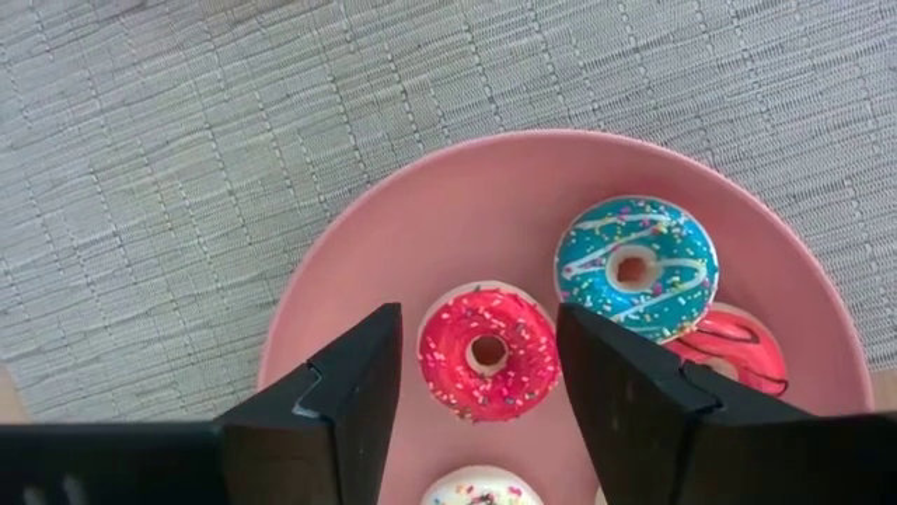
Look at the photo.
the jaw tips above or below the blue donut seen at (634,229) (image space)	below
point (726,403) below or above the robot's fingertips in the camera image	below
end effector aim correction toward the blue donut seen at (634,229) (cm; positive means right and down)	[+4.8, -1.3]
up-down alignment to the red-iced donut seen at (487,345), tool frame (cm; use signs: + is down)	+2.9
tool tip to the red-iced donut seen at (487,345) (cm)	4.9
